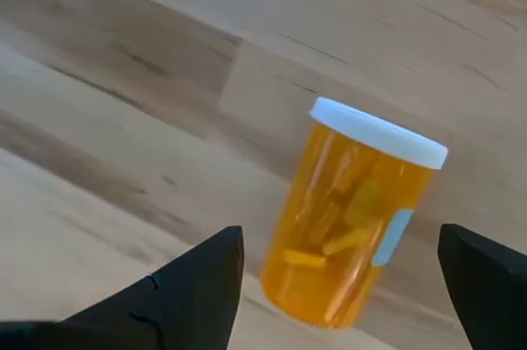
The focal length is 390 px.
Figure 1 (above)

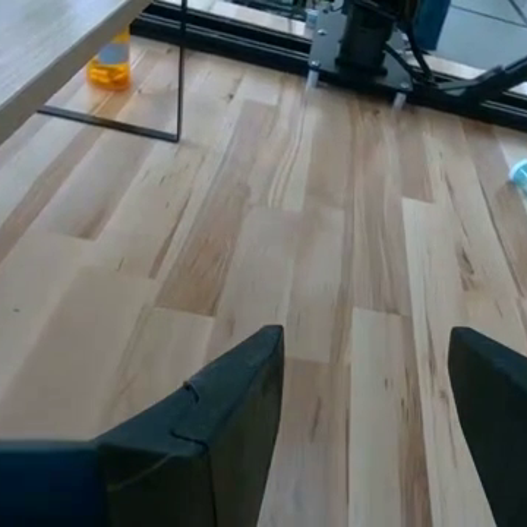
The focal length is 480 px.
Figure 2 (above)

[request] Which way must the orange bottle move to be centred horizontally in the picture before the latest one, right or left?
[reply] Left.
